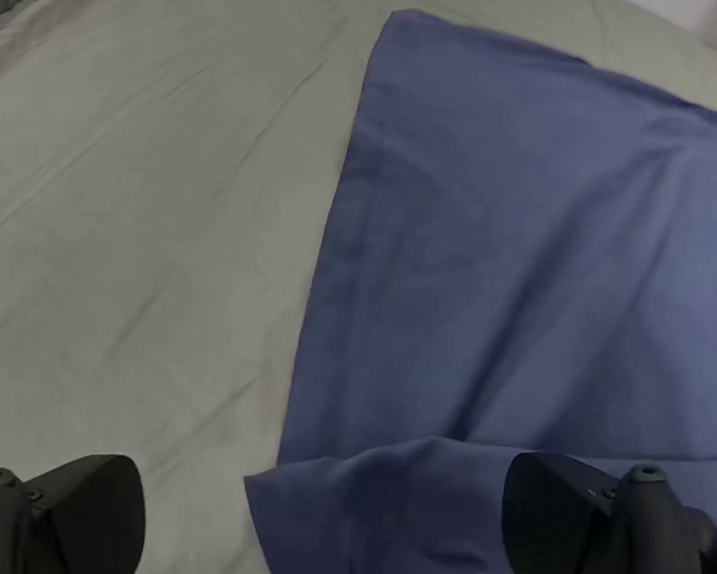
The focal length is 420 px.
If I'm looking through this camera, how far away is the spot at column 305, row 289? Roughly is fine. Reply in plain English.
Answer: The spot at column 305, row 289 sits about 18 centimetres away.
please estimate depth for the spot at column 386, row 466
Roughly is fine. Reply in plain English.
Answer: Around 13 centimetres.
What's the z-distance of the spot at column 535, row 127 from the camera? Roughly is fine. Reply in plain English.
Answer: It's about 29 centimetres away.
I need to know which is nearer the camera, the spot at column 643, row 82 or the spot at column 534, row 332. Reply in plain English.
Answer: I'd say the spot at column 534, row 332.
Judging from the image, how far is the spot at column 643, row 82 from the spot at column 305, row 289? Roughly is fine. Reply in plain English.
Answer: Just about 46 centimetres.
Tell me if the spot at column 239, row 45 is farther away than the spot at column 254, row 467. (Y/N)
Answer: Y
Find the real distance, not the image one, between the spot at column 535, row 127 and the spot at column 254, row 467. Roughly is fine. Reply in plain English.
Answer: I get 29 centimetres.
